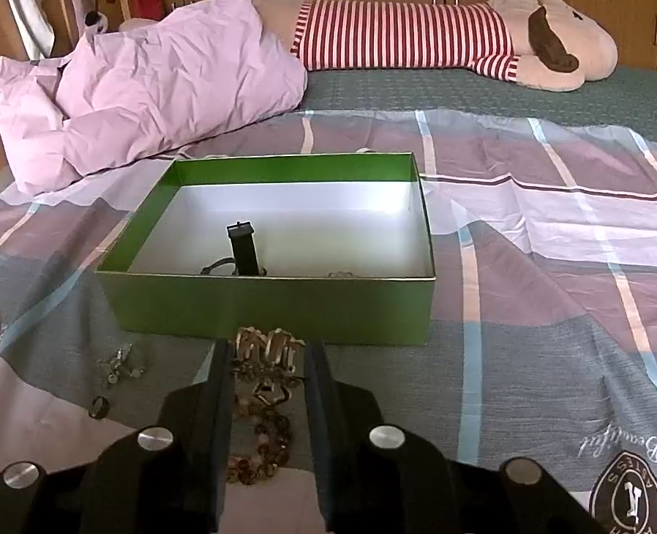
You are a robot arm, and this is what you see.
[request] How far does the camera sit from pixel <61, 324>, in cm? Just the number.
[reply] 38.6
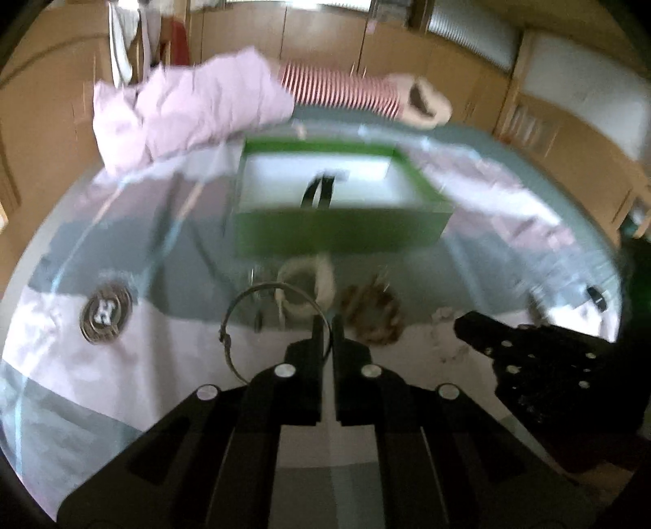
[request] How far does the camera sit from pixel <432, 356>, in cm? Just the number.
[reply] 22.7
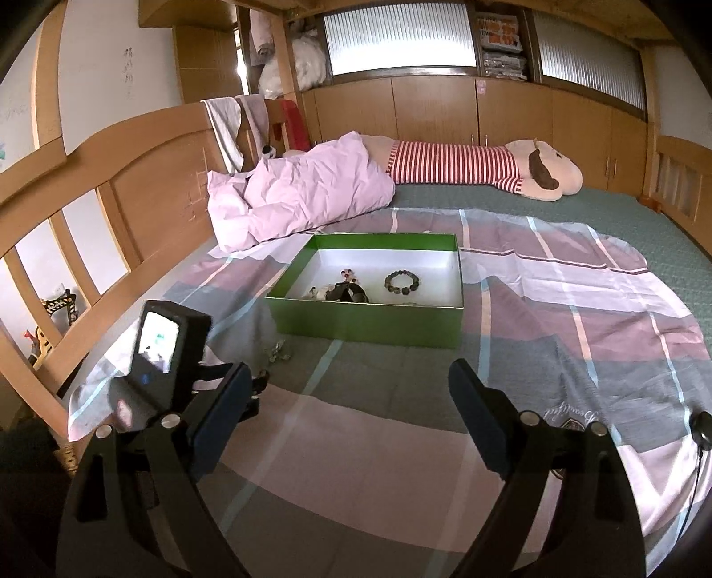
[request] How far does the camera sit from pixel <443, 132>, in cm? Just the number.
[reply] 104.8
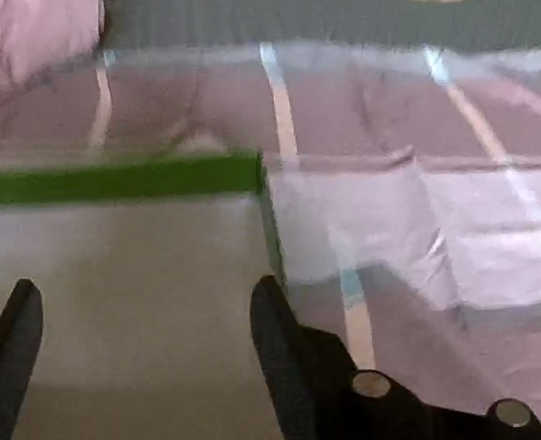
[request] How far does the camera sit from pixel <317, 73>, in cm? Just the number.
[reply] 54.2
